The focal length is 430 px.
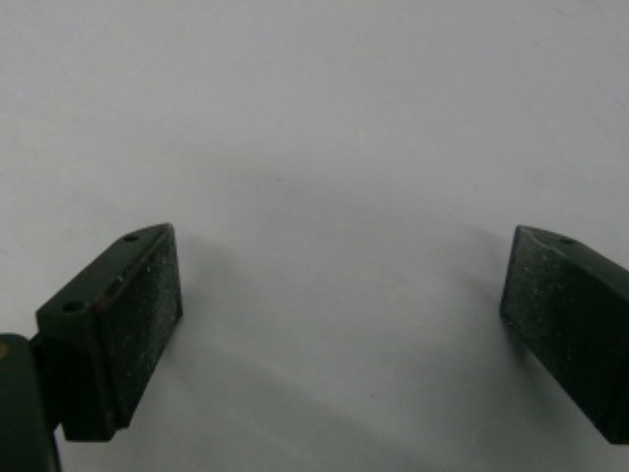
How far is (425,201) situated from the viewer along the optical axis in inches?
5.05

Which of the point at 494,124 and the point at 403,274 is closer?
the point at 403,274

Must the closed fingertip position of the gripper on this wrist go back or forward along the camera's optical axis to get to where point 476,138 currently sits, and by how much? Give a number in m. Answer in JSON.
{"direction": "forward", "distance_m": 0.025}

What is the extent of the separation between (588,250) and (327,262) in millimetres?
61

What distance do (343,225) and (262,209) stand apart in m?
0.024

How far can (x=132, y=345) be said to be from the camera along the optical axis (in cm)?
7.1

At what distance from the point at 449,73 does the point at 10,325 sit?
0.152 m

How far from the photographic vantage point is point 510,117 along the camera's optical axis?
0.142 metres

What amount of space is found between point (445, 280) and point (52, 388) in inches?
3.73

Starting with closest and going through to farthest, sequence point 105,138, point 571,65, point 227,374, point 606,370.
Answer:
1. point 606,370
2. point 227,374
3. point 105,138
4. point 571,65

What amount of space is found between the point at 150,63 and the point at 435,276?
0.374 ft

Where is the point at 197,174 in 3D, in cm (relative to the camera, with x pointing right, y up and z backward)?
(-3.5, 1.8, -12.7)

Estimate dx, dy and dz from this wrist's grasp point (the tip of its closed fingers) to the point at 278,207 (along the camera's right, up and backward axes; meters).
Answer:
(-0.017, 0.015, -0.012)

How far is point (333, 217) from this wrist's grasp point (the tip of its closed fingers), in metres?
0.017

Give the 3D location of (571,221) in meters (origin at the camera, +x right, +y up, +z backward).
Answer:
(0.077, 0.004, -0.129)

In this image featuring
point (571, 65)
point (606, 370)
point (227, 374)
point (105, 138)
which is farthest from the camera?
point (571, 65)

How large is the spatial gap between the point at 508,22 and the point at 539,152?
5.6 cm

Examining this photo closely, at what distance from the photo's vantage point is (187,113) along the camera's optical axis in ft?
0.440

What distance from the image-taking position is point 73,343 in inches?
2.38

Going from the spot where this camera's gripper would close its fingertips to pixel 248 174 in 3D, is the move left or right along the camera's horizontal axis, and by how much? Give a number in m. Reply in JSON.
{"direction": "left", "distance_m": 0.026}

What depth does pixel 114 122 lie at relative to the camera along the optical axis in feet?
0.428

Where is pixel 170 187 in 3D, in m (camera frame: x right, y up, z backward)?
(-0.042, 0.014, -0.124)

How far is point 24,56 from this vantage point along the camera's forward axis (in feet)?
0.458

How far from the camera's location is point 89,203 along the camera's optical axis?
0.120 metres

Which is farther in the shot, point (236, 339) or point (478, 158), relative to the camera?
point (478, 158)

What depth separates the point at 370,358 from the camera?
0.109 metres

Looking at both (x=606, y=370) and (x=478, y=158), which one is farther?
(x=478, y=158)
